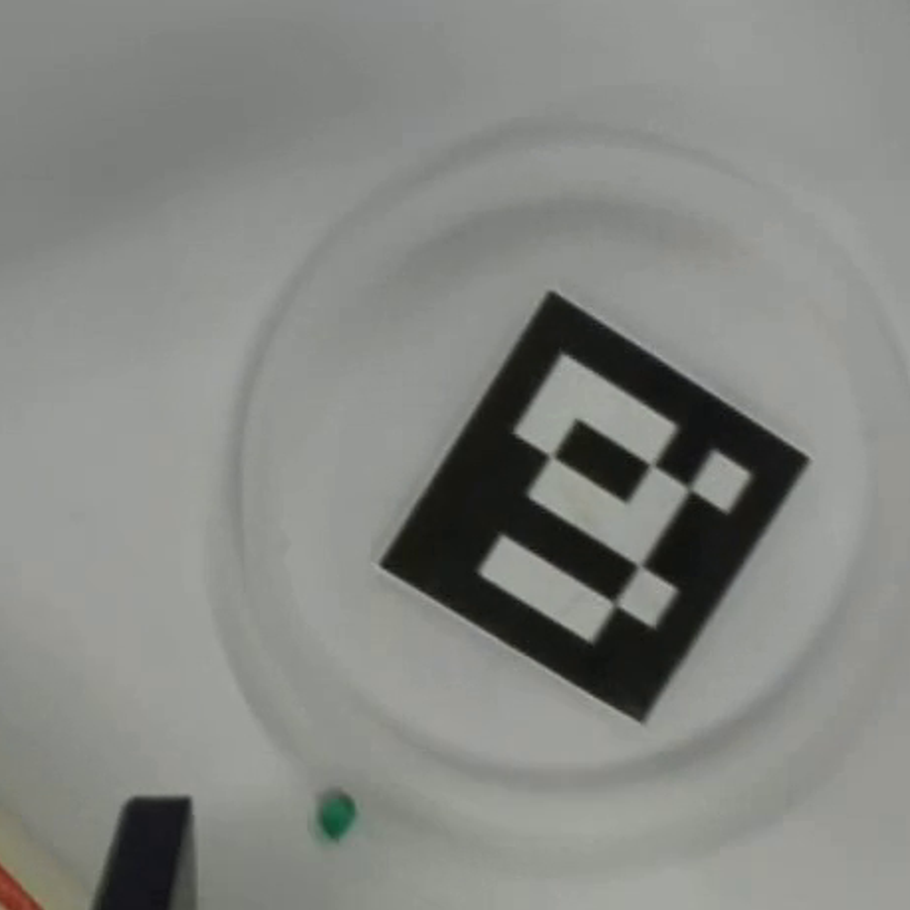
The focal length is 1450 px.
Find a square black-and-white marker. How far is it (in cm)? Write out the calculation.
Location: (611, 484)
Edge pixels: (510, 644), (680, 375)
Apparent span = √((680 − 510)² + (644 − 375)²) = 318 px
Real span ≈ 5.6 cm
Depth = focal length × real span / apparent span = 1450 × 5.6 / 318 = 25.5 cm
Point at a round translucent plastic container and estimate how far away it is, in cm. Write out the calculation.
Location: (593, 217)
Edge pixels: (489, 844), (660, 140)
Apparent span = √((660 − 489)² + (844 − 140)²) = 724 px
Real span ≈ 12.7 cm
Depth = focal length × real span / apparent span = 1450 × 12.7 / 724 = 25.4 cm
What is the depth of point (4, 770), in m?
0.261
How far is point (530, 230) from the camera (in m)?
0.250
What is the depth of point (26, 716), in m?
0.259
